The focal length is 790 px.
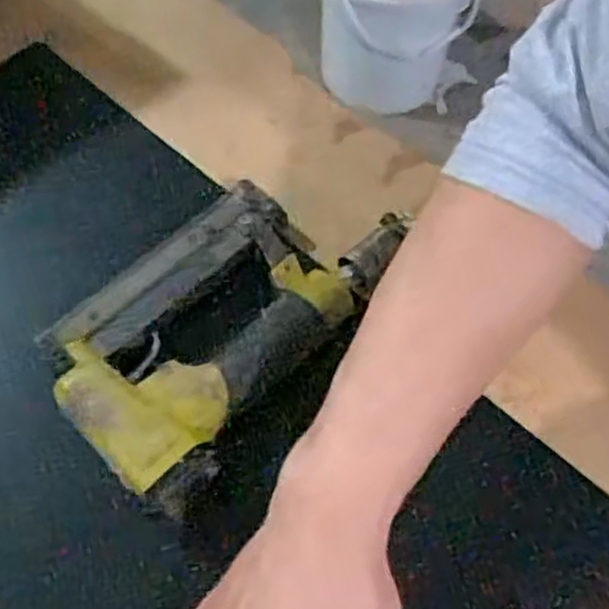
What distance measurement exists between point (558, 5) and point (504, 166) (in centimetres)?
7.5

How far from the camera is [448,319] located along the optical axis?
14.26 inches

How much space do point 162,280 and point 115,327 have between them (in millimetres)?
41

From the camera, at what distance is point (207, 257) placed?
1.612 ft

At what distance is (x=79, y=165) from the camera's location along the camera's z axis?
536mm

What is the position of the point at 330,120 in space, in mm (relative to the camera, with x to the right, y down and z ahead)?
(19, -136, 586)

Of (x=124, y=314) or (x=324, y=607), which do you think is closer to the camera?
(x=324, y=607)

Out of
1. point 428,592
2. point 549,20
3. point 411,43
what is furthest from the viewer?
point 411,43

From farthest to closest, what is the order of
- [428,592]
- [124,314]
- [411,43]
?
1. [411,43]
2. [124,314]
3. [428,592]

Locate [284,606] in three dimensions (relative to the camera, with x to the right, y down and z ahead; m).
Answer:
(-0.009, 0.136, 0.356)

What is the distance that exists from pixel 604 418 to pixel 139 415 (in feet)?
0.925

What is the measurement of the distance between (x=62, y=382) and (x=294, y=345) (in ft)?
0.438

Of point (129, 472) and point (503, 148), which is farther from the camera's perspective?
point (129, 472)

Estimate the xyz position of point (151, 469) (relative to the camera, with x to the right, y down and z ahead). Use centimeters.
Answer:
(-8.0, 8.6, 41.2)

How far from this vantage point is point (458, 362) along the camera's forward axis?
0.370 metres

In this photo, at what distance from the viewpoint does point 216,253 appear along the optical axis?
49.2 centimetres

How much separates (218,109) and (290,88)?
0.199 feet

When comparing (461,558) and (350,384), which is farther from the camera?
(461,558)

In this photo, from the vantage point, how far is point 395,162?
22.44 inches

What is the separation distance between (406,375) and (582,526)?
0.154 m

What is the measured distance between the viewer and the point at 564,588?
0.419 m

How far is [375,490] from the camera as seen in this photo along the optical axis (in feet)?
1.191

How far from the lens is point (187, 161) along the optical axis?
1.816 ft
